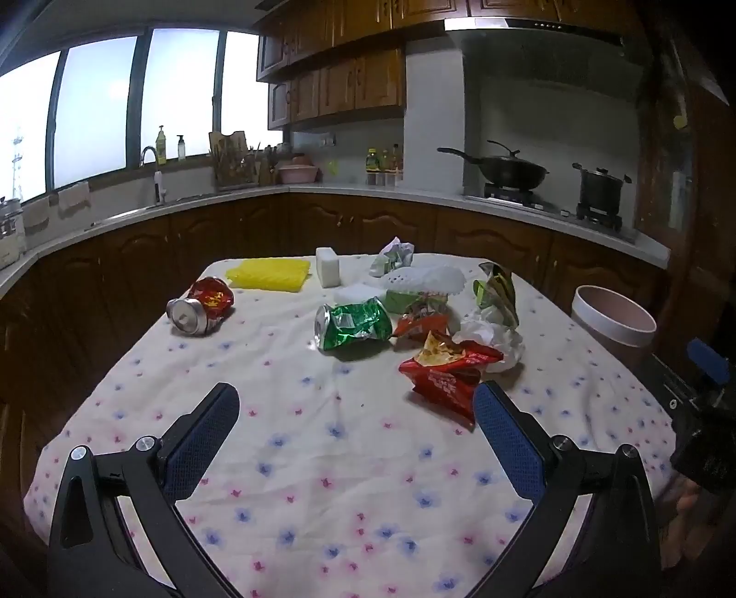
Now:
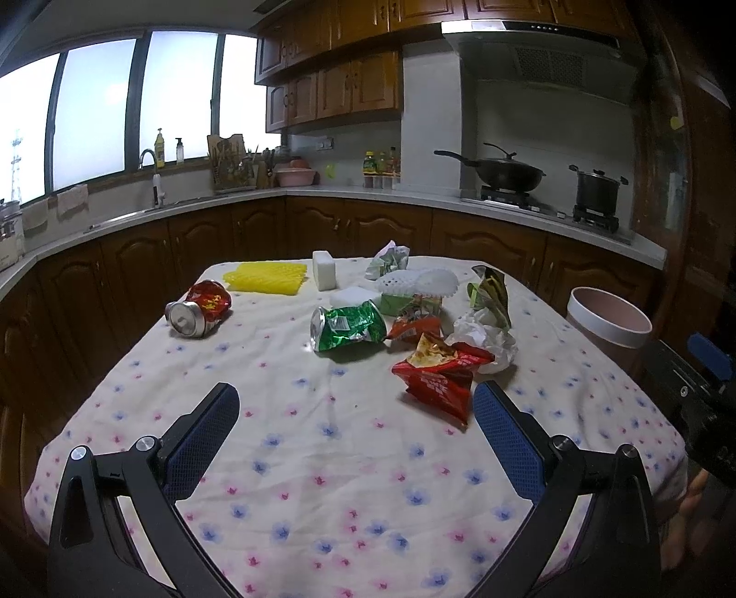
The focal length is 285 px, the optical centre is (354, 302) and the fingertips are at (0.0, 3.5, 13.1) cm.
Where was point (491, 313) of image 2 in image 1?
[499, 311]
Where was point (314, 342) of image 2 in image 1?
[319, 340]
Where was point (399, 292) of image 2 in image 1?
[405, 289]
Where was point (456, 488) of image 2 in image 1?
[466, 490]
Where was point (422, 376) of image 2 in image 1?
[429, 375]
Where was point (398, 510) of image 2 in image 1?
[408, 513]
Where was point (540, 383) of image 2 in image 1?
[547, 382]
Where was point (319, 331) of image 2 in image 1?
[324, 329]
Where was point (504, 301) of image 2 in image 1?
[512, 299]
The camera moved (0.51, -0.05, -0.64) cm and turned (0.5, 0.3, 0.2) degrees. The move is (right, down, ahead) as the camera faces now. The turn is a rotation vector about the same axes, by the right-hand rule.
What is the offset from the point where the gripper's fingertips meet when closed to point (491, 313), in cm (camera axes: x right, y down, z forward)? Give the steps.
In image 1: (499, 311)
Lens distortion: small
With the camera's turn undone = (499, 311) rotated by (-0.5, -0.3, -0.2) degrees = (497, 313)
Parallax in x = 497 - 491 = 6 px, too small to triangulate
Depth ≈ 28.4 cm
Right of the camera ≈ 15.0 cm
Down from the camera ≈ 1.2 cm
From the fingertips = (right, down, depth) - fingertips = (15.0, 1.2, 28.4) - (0.0, 3.5, 13.1) = (15.0, -2.3, 15.3) cm
Between the fingers? no
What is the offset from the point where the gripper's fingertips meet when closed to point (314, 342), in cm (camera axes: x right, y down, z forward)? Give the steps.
In image 1: (319, 340)
Lens distortion: small
With the camera's turn undone = (319, 340) rotated by (-0.5, -0.3, -0.2) degrees = (318, 343)
Parallax in x = 318 - 314 = 4 px, too small to triangulate
Depth ≈ 32.8 cm
Right of the camera = (x - centre x) × depth / focal length = (314 - 354) × 32.8 / 285 = -4.6 cm
Down from the camera = (y - centre y) × depth / focal length = (342 - 302) × 32.8 / 285 = 4.6 cm
From the fingertips = (right, down, depth) - fingertips = (-4.6, 4.6, 32.8) - (0.0, 3.5, 13.1) = (-4.6, 1.1, 19.7) cm
Between the fingers? no
